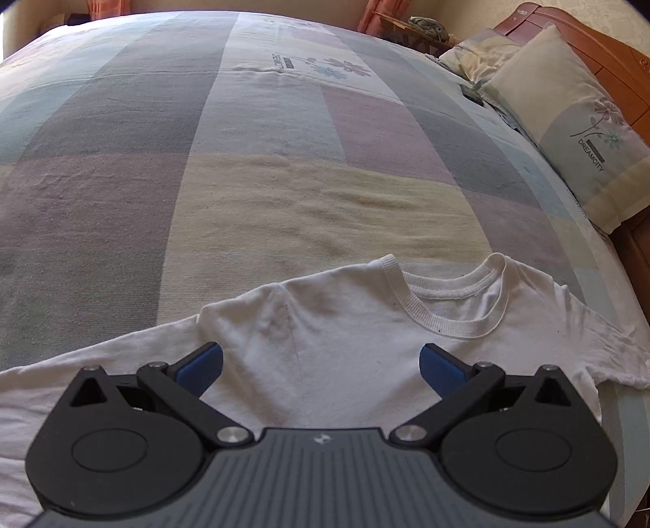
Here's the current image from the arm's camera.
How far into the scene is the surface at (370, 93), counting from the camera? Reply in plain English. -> The distance from the camera to the surface at (370, 93) comes out to 49.0 cm.
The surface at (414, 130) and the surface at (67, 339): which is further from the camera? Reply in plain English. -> When the surface at (414, 130) and the surface at (67, 339) are compared by camera distance, the farther is the surface at (414, 130).
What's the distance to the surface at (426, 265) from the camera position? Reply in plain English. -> From where the picture was taken, the surface at (426, 265) is about 28.6 cm away.
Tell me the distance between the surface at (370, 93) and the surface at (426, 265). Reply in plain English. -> From the surface at (370, 93) to the surface at (426, 265) it is 38.9 cm.
